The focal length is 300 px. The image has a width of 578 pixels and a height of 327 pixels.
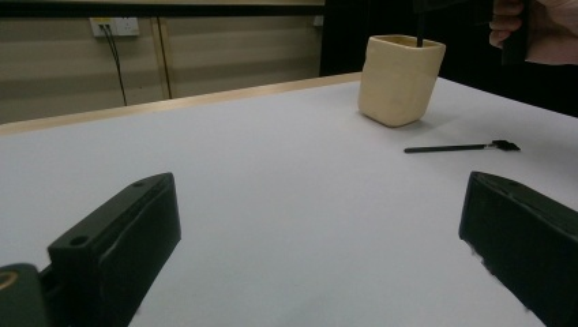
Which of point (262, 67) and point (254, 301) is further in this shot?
point (262, 67)

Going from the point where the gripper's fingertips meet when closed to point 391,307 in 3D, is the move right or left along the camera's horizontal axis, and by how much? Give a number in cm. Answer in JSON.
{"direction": "right", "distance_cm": 5.5}

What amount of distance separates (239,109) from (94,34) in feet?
3.63

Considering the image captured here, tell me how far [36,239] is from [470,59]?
1134 millimetres

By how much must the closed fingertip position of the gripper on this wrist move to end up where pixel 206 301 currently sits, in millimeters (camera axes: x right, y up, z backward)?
(-61, -79, -69)

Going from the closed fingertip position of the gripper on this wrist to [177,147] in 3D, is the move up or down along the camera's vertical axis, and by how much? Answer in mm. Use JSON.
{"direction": "up", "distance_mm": 24}

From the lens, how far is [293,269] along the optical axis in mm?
207

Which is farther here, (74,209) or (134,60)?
(134,60)

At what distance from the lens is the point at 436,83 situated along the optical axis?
620 mm

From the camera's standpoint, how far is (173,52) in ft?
4.59

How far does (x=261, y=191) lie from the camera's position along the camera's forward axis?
28.0 centimetres

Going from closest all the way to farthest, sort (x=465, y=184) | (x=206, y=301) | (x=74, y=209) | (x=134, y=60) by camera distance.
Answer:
(x=206, y=301)
(x=74, y=209)
(x=465, y=184)
(x=134, y=60)

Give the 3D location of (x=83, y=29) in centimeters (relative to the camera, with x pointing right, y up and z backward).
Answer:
(-80.1, 52.6, -114.6)

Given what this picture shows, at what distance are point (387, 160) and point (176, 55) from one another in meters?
1.36

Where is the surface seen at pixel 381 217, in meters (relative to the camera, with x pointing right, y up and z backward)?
(0.081, -0.047, -0.259)

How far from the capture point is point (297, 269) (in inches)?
8.16

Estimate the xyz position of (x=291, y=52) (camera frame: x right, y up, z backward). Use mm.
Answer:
(16, 669, -1775)

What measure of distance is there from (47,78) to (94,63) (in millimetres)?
178

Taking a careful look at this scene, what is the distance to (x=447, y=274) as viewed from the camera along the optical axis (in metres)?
0.21

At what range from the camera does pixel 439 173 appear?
1.064ft

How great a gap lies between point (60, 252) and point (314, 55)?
197.4 cm

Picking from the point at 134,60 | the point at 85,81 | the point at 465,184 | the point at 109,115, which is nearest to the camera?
the point at 465,184

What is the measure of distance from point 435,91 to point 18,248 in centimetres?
63.2

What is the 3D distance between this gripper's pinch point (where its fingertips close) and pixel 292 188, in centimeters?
17.4

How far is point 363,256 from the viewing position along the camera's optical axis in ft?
0.72

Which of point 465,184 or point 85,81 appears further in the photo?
point 85,81

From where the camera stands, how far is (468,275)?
210 millimetres
